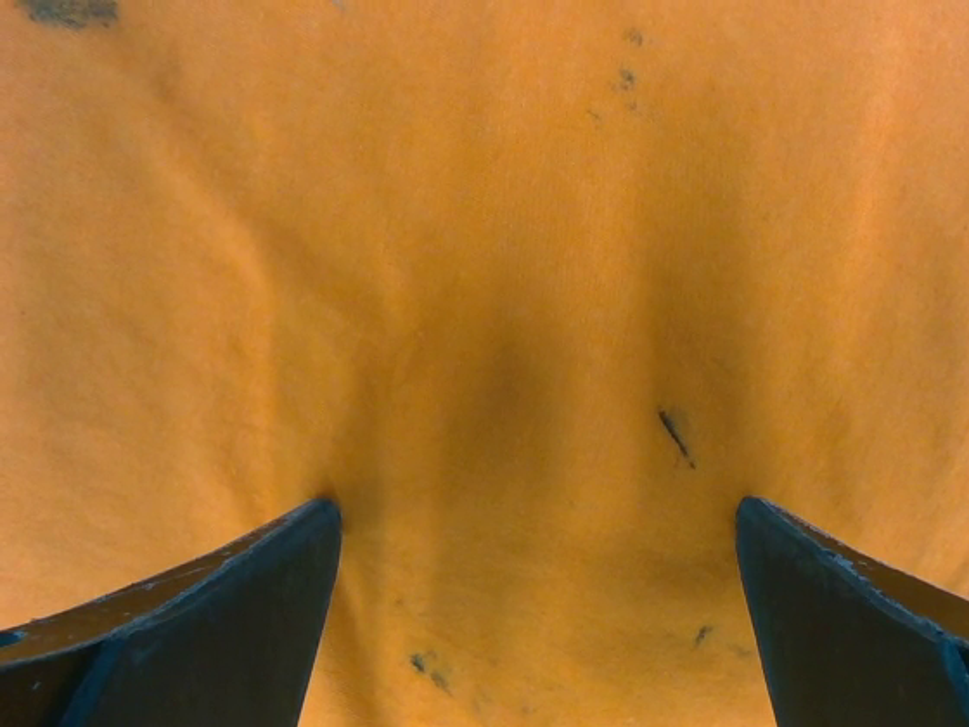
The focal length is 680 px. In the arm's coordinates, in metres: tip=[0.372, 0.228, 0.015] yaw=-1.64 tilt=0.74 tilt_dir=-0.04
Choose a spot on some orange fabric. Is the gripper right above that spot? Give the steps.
Orange fabric: at (398, 258)
Going straight down, the gripper lands at: (536, 513)
Error right in the picture ≈ -0.028 m
Error up in the picture ≈ 0.053 m
Picture right, in the arm's axes = (cos(yaw), sin(yaw)) = (cos(-1.64), sin(-1.64)) = (-0.069, -0.998)
Picture up, in the arm's axes = (-sin(yaw), cos(yaw)) = (0.998, -0.069)
Move = error right × picture right + error up × picture up = -0.028 × (-0.069, -0.998) + 0.053 × (0.998, -0.069) = (0.055, 0.024) m
New position = tip + move = (0.372, 0.228) + (0.055, 0.024) = (0.427, 0.252) m
Length of the move = √(0.055² + 0.024²) = 0.060 m
Lined up (within 0.02 m)? 0.060 ≥ 0.02, so no
